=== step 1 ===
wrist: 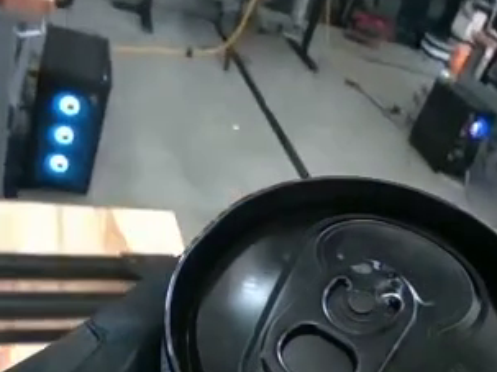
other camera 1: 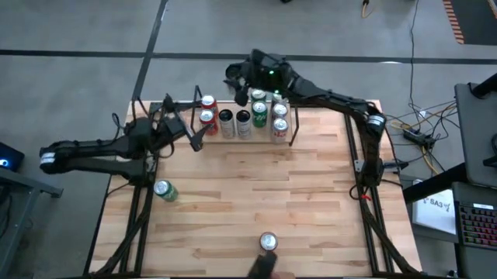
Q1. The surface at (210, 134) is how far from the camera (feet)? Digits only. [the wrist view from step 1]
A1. 9.6

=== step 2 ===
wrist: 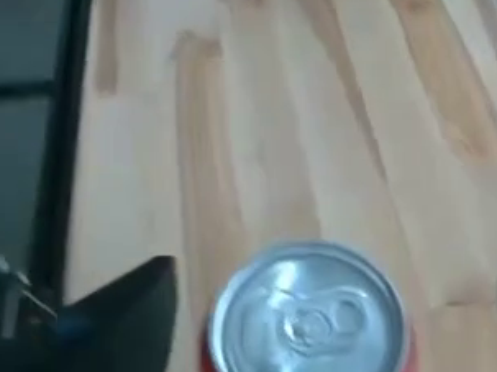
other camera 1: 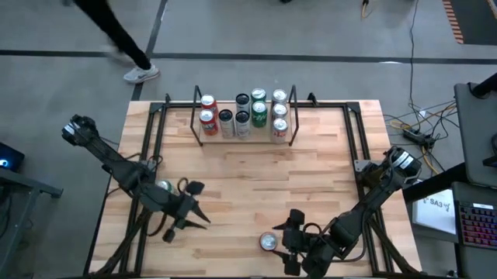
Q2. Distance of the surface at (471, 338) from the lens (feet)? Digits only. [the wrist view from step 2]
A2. 0.8

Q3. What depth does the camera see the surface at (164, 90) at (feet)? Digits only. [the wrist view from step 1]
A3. 10.7

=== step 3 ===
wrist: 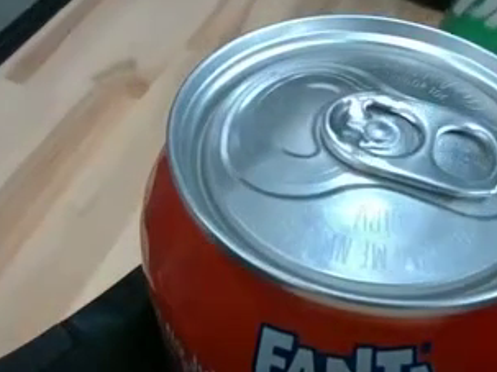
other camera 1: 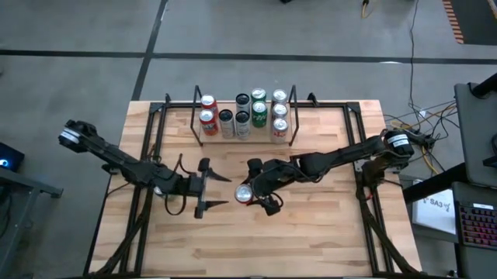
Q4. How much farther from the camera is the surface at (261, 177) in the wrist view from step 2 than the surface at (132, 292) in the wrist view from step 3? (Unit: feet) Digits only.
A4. 0.8

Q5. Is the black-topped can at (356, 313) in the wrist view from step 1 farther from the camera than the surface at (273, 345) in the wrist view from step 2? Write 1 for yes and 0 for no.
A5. 0

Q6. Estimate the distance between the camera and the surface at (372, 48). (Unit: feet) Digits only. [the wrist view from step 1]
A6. 17.8

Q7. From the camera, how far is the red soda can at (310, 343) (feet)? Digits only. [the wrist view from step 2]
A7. 0.5

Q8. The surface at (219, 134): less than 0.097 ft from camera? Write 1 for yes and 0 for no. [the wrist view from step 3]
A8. 0

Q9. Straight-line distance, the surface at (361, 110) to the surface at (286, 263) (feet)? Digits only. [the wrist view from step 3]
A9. 0.1

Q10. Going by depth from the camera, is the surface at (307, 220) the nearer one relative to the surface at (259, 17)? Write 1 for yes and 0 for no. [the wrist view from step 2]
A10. 1

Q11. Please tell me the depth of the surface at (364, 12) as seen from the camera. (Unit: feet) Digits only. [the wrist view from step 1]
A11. 16.9

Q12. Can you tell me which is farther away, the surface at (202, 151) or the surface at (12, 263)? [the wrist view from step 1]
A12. surface at (202, 151)

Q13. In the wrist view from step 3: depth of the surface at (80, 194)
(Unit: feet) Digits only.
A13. 1.1

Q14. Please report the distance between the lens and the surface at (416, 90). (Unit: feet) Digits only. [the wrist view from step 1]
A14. 15.3

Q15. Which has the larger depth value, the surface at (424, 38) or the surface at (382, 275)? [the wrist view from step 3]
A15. surface at (424, 38)

